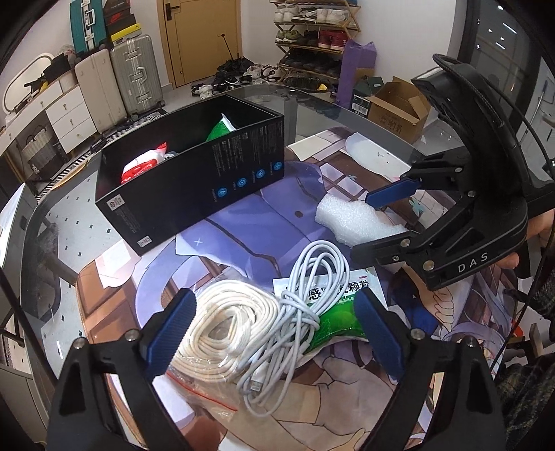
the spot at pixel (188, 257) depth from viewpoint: 18 cm.
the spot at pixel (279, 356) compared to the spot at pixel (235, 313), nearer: The spot at pixel (279, 356).
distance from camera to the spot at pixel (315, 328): 12 cm.
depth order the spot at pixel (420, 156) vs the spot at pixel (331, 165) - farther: The spot at pixel (420, 156).
